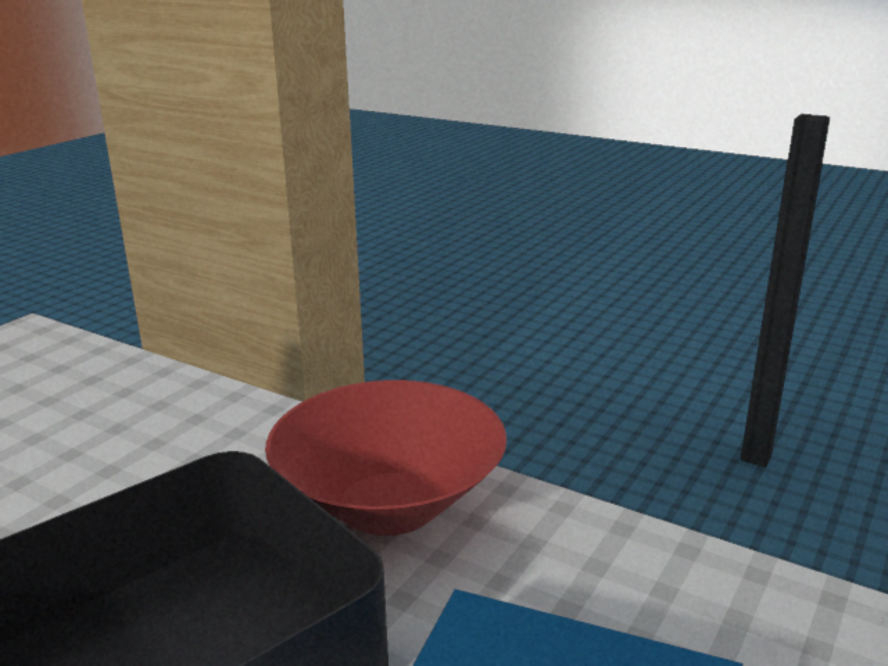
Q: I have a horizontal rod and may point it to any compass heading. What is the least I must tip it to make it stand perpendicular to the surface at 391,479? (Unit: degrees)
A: 88
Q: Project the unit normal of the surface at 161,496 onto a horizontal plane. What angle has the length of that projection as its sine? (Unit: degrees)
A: 90
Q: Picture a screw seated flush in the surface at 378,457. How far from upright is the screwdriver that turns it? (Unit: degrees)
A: 49
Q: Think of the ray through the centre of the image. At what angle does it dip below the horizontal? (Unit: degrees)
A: 25
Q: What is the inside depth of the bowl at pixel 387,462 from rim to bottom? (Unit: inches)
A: 2.4
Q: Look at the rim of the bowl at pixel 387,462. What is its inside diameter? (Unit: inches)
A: 7.2
